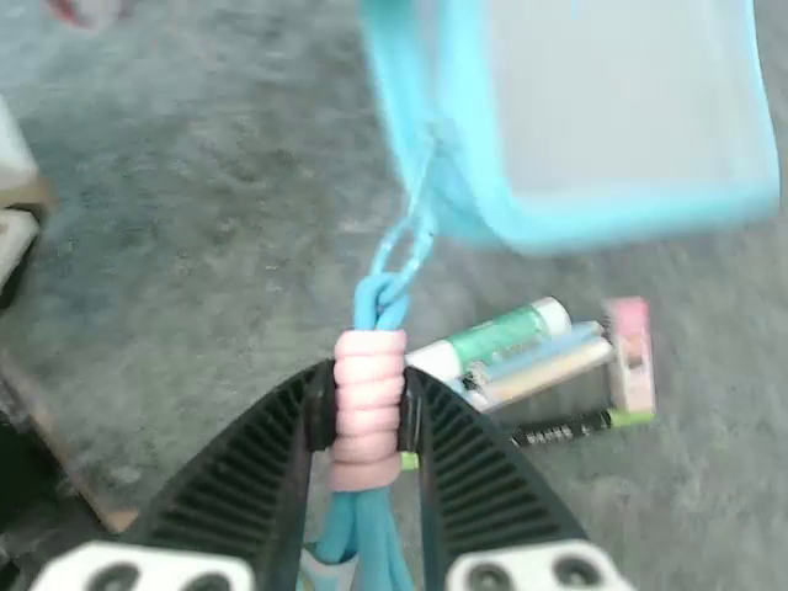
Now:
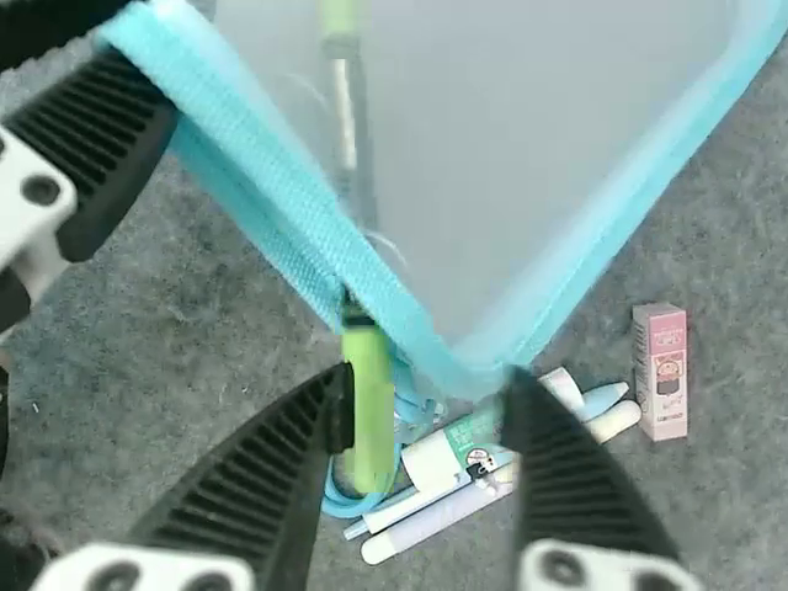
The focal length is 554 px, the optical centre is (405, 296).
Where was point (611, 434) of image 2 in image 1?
[586, 367]
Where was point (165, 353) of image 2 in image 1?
[210, 221]
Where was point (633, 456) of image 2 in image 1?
[600, 395]
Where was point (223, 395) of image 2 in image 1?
[251, 270]
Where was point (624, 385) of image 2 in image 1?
[600, 326]
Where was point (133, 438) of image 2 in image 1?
[155, 297]
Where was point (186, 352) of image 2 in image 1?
[228, 223]
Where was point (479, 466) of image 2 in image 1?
[472, 380]
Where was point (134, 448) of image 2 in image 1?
[153, 307]
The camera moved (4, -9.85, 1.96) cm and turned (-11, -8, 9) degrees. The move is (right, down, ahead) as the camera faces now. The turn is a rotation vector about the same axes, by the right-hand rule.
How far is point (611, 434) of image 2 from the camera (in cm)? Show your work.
Same point in image 1: (586, 367)
Lens distortion: small
Without the rotation = (586, 367) rotated by (11, 8, -9) degrees = (677, 224)
Parallax in y = 224 - 434 = -210 px
Pixels from centre = 224 - 296 = -72 px
Depth = (focal length · move down - pixels from centre · move ahead) / parallax = (554 · (-9.85) - (-72) · 1.96) / (-210) = (-5456.9 - (-141.12)) / (-210) = -5315.78 / (-210) = 25.3 cm
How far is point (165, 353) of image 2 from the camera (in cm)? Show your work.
Same point in image 1: (210, 221)
Lens distortion: small
Without the rotation = (210, 221) rotated by (11, 8, -9) degrees = (270, 140)
Parallax in y = 140 - 353 = -213 px
Pixels from centre = 140 - 296 = -156 px
Depth = (focal length · move down - pixels from centre · move ahead) / parallax = (554 · (-9.85) - (-156) · 1.96) / (-213) = (-5456.9 - (-305.76)) / (-213) = -5151.14 / (-213) = 24.2 cm
